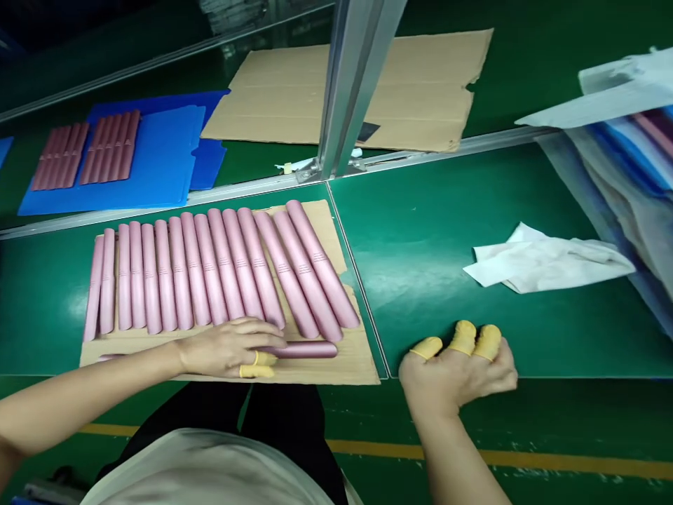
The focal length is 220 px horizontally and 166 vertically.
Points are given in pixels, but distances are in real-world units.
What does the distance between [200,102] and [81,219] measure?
47.6 centimetres

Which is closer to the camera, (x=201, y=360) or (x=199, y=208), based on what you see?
(x=201, y=360)

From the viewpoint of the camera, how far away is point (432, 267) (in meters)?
0.406

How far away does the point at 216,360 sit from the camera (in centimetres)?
22.7

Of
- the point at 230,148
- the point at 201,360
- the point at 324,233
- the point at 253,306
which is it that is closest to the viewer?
the point at 201,360

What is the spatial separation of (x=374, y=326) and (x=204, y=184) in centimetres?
44.9

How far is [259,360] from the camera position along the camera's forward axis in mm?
245

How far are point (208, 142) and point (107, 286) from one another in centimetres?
46.6

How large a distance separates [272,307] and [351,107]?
35.3 centimetres

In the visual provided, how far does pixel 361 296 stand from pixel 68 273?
0.599 m

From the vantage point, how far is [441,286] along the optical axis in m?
0.398

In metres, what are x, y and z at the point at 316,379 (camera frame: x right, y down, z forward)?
(-0.028, 0.230, 0.326)

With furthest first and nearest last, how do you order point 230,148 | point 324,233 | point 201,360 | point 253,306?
point 230,148 → point 324,233 → point 253,306 → point 201,360

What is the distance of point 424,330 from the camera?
376mm

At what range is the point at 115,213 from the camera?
0.341 metres

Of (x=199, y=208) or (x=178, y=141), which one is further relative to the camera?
(x=178, y=141)

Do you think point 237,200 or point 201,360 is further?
point 237,200

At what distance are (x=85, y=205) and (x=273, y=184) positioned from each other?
46.4 cm

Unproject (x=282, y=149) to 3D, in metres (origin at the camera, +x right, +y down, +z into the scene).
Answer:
(-0.103, -0.279, 0.439)

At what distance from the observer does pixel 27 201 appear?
31.5 centimetres

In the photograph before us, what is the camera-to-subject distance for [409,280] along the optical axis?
0.393 m

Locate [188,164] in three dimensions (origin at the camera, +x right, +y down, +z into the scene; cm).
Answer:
(-30.5, -25.9, 39.8)

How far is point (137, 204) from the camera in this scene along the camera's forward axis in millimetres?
358
